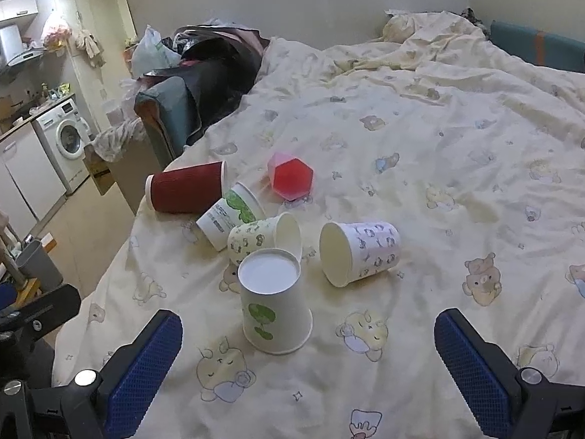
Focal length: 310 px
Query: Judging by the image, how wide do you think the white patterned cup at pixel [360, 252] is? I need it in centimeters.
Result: ~5.8 cm
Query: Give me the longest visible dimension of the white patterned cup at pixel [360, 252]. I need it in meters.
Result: ~0.089 m
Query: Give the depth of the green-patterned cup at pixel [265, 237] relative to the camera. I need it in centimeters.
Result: ~33.4 cm
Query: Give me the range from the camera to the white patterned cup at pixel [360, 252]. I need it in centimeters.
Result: ~29.6 cm
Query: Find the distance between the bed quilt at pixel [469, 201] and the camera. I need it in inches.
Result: ~15.5 in
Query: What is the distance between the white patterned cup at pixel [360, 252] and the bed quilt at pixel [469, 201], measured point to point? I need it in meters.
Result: ~0.213 m
